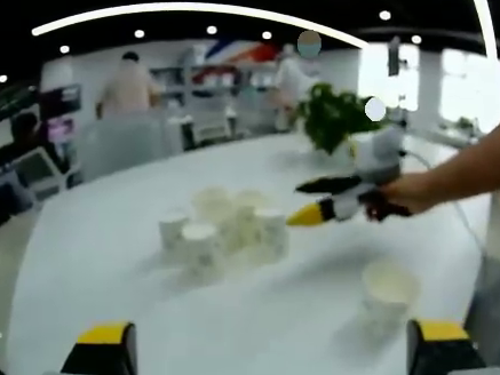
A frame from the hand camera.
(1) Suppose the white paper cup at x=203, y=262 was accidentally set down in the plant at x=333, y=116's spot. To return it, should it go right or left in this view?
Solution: left
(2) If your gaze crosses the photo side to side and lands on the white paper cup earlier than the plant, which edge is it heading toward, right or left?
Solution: right
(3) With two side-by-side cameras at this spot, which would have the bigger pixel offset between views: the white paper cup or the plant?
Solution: the white paper cup
